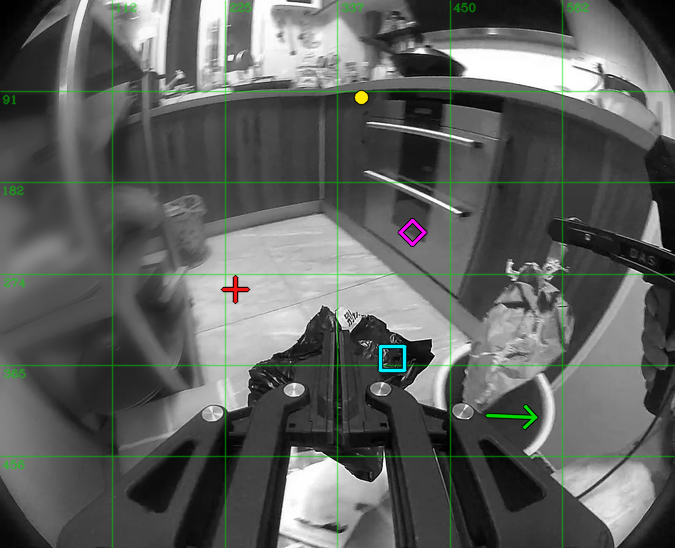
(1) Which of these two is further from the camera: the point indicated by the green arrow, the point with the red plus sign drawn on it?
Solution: point with the red plus sign drawn on it
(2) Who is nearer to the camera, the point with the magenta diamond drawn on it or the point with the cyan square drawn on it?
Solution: point with the cyan square drawn on it
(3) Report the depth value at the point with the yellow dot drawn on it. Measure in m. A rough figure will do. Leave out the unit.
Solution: 0.94
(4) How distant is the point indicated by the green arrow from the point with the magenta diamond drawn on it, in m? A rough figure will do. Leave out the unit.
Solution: 0.76
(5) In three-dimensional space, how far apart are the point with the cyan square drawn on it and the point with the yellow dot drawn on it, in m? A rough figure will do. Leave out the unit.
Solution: 1.16
